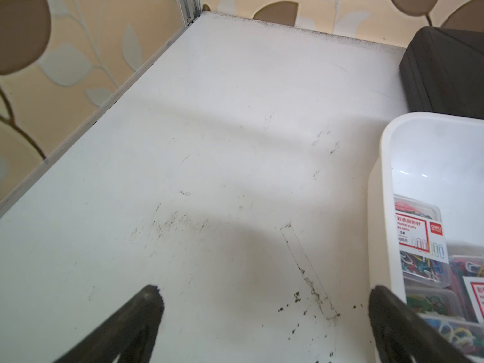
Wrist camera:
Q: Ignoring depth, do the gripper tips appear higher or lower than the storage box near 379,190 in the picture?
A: lower
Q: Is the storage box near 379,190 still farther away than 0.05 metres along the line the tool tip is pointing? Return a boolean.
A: true
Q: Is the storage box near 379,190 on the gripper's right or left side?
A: right
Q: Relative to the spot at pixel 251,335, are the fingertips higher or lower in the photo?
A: higher
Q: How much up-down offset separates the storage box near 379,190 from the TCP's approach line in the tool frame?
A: 0.001 metres up
